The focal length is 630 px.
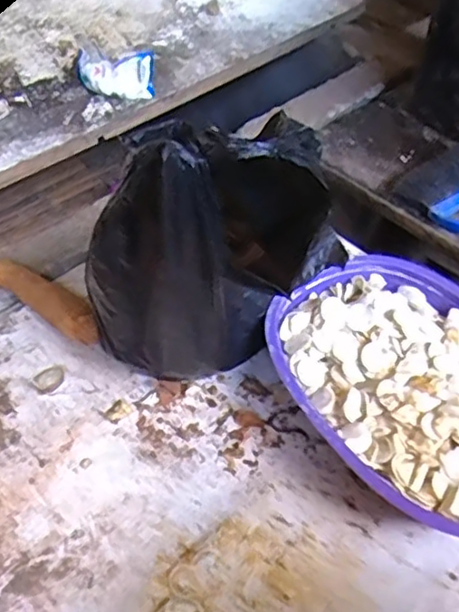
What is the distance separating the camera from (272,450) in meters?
0.610

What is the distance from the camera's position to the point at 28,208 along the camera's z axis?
1.691m

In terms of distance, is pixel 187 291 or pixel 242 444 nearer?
pixel 187 291

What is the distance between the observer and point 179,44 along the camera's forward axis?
3.608ft

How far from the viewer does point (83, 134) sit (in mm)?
923

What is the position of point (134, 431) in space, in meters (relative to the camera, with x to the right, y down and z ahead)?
(-0.094, 0.123, 0.629)

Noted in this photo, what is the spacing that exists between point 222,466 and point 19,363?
255mm

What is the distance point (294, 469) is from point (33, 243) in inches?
17.56

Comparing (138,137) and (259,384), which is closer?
(138,137)

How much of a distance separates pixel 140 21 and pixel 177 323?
0.848m

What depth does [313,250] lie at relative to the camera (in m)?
0.517

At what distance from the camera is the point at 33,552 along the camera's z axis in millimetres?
554

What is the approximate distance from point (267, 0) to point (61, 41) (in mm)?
402

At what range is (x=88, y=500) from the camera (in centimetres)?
58.5

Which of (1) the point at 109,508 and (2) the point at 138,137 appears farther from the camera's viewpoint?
(1) the point at 109,508

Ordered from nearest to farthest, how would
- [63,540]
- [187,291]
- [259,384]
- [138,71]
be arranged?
[187,291]
[63,540]
[259,384]
[138,71]

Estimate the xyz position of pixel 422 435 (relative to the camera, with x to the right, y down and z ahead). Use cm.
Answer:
(16.2, 10.9, 54.0)

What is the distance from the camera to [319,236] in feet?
1.700

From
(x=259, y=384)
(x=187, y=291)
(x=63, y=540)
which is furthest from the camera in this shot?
(x=259, y=384)

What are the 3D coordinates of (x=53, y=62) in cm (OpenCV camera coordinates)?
(-30.1, -41.9, 107.0)

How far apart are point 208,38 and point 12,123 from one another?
38.8 cm

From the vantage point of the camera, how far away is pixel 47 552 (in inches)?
21.81

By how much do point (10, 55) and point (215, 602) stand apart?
0.959m
